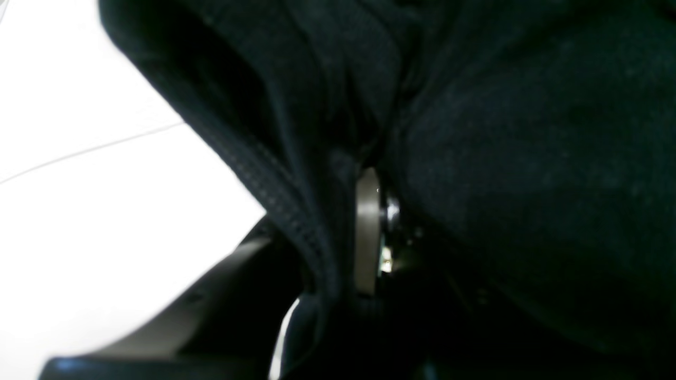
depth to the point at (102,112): 8.1 inches.
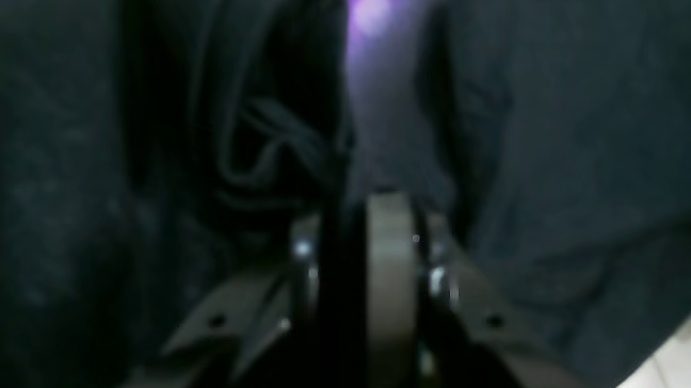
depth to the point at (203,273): 5.3 inches.
